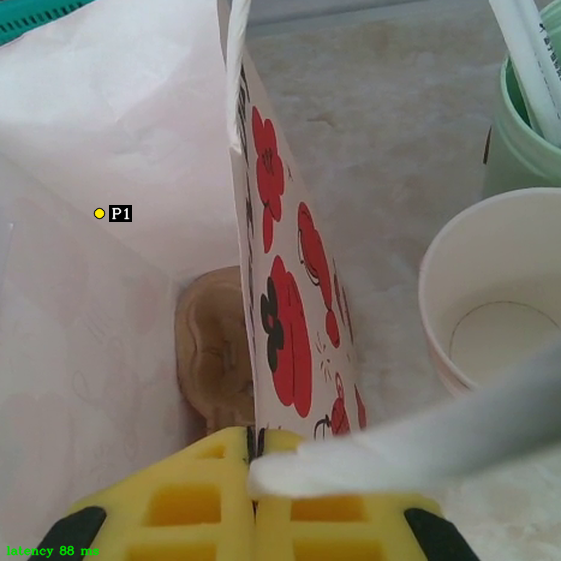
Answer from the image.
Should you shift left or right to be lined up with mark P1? left
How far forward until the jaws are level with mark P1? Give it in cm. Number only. 16.1
